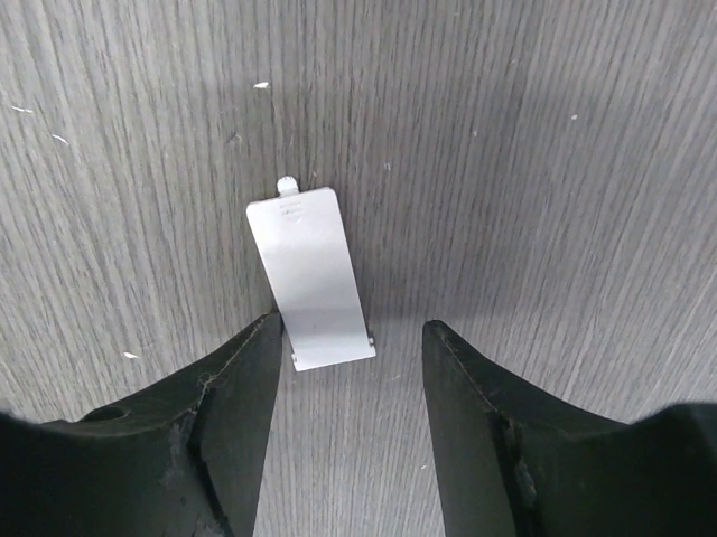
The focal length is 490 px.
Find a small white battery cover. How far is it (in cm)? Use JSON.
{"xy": [295, 220], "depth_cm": 13.1}
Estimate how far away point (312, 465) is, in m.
0.193
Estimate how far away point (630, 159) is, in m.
0.131
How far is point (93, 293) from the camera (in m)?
0.139
